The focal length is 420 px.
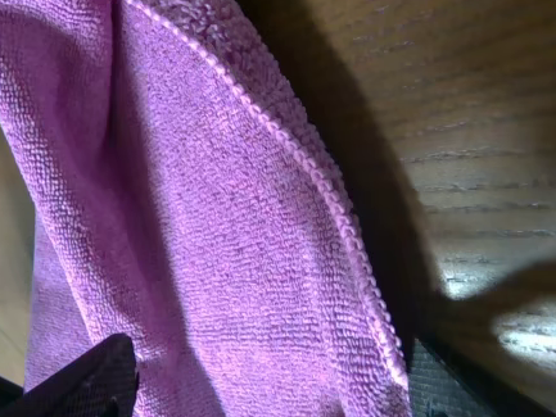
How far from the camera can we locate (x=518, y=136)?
0.075 meters

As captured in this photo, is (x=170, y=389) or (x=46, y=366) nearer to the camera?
(x=170, y=389)

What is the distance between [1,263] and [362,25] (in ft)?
1.426

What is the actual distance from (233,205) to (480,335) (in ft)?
0.241

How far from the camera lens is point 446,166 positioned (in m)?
0.085

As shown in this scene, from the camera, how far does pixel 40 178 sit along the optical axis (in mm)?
137

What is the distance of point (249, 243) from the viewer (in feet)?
0.411

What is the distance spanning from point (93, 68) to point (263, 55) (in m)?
0.070

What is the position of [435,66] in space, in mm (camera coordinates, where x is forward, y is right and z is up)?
(81, 31, 28)

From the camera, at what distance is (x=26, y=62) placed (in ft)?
0.417

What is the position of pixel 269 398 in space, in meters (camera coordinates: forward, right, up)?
(0.137, -0.003, -0.063)

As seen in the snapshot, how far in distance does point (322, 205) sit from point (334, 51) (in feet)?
0.119

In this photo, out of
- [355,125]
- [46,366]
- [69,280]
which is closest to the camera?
[355,125]

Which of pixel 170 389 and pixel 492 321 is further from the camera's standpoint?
pixel 170 389

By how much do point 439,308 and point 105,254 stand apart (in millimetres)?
112

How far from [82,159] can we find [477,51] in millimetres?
130

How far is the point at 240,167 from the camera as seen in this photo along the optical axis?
4.74 inches

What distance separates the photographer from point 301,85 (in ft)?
0.341

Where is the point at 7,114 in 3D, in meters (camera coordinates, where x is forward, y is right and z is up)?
(0.130, -0.086, 0.030)

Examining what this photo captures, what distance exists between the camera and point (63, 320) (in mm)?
214

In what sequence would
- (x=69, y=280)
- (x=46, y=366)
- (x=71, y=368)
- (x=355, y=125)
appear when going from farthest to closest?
(x=46, y=366), (x=69, y=280), (x=355, y=125), (x=71, y=368)

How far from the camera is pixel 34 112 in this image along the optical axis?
0.131m
